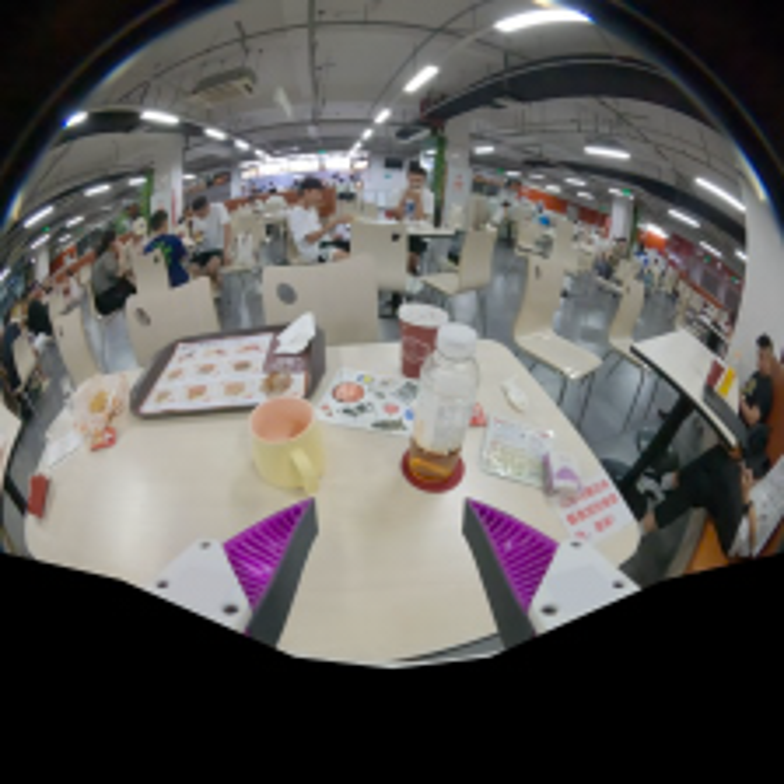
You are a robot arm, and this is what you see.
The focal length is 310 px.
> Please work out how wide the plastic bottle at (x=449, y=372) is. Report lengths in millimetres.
56 millimetres
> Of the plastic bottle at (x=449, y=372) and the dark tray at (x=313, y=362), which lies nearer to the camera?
the plastic bottle
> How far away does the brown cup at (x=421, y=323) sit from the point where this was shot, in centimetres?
51.1 centimetres
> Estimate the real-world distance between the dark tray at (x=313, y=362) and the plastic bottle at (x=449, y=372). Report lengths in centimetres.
33.5 centimetres
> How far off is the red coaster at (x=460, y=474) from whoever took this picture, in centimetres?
41.1 centimetres
